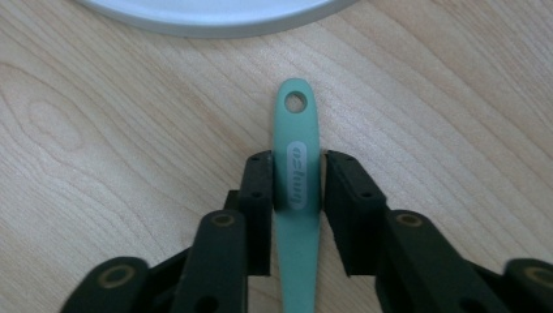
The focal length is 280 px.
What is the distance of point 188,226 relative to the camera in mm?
112

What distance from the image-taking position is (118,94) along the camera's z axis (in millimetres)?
107

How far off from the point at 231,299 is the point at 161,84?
86mm

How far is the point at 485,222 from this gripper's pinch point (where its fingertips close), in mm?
78

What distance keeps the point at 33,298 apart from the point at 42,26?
107 millimetres

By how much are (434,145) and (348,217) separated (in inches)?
2.34

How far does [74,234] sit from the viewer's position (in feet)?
0.368

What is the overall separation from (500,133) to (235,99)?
4.05 inches

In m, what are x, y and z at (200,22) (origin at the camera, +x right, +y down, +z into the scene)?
(-0.026, -0.045, 0.095)

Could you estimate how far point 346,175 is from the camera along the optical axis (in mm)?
79

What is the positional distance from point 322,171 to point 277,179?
0.72 inches

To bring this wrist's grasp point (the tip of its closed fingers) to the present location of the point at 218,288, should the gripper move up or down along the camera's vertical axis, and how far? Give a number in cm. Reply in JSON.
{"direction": "down", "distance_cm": 1.7}

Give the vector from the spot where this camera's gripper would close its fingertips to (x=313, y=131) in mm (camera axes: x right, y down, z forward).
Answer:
(3, -14, -26)

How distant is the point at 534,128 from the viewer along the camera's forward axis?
0.109 metres

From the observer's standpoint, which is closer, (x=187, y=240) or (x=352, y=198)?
(x=352, y=198)

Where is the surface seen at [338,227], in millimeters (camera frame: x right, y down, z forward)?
(18, 21, 82)

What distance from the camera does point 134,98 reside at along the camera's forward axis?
10.7 centimetres

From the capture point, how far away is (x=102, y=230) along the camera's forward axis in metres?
0.112

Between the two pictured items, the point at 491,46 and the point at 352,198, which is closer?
the point at 352,198

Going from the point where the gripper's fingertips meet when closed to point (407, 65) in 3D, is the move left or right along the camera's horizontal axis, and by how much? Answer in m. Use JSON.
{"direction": "right", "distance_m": 0.041}

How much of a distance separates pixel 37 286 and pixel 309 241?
113 mm

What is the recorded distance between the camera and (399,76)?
0.107 m

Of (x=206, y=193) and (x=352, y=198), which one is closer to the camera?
(x=352, y=198)

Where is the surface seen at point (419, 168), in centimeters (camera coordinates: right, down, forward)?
(5.6, 0.5, 11.0)

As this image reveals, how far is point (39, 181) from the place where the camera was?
110 mm
